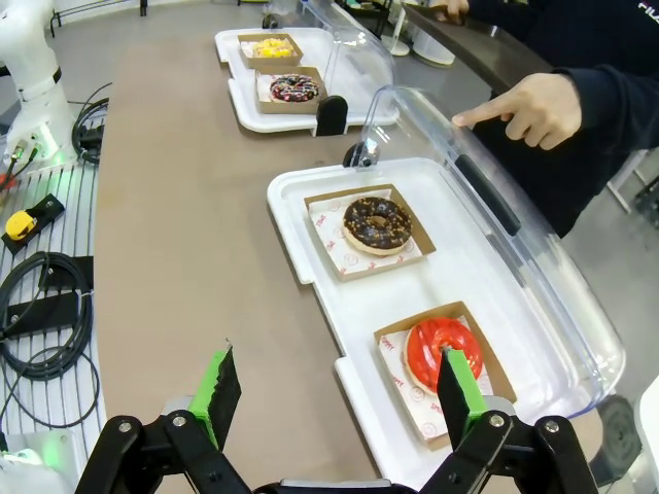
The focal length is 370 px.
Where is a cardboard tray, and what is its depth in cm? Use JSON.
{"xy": [252, 62], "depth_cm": 71.8}
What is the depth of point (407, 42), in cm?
317.7
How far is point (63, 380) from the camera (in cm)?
45.1
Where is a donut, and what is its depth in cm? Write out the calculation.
Location: (376, 223)
Edges: (344, 215), (410, 237)
Apparent span = sqrt((410 - 344)^2 + (237 - 215)^2) = 70 px
Real span: about 9.3 cm
Depth = focal length * real span / apparent span = 370 * 9.3 / 70 = 49.2 cm
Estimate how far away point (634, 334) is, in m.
1.697
